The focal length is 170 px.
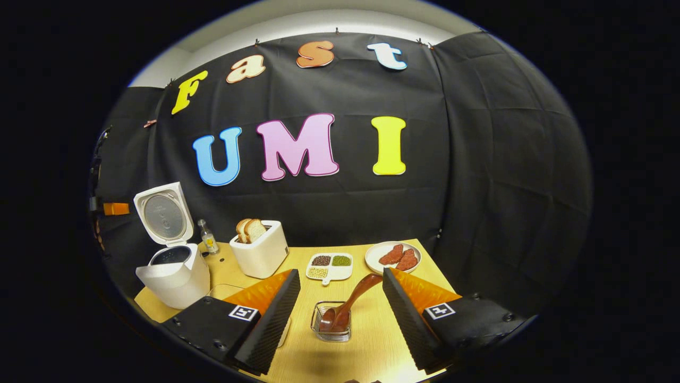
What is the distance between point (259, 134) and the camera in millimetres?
681

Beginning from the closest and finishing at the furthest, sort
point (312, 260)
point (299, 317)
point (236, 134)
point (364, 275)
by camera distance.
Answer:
point (299, 317), point (364, 275), point (312, 260), point (236, 134)

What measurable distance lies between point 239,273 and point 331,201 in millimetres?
531

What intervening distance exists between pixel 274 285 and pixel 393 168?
0.75 metres

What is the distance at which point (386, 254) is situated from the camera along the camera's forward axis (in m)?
0.57

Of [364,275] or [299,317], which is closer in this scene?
[299,317]

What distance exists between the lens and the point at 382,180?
76.3 cm

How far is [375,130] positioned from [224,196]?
2.750ft

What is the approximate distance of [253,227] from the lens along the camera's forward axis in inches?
20.17

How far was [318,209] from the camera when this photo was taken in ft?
2.54

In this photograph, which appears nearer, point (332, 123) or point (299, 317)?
point (299, 317)

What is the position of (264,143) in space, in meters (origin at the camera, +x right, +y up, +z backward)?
(-0.346, 0.271, -0.693)

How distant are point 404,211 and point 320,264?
1.642ft

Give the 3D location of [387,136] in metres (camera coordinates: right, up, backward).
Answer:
(0.215, 0.306, -0.725)

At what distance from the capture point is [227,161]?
697 mm

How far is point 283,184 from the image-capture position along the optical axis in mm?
745

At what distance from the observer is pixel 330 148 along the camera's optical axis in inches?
28.29

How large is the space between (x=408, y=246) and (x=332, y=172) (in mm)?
467

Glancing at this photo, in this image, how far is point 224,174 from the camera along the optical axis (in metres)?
0.71

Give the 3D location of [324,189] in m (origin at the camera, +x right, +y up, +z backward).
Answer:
(-0.070, 0.030, -0.756)

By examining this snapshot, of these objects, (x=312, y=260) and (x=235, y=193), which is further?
(x=235, y=193)

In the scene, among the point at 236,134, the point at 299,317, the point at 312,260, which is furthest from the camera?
the point at 236,134

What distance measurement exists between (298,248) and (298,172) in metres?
0.38
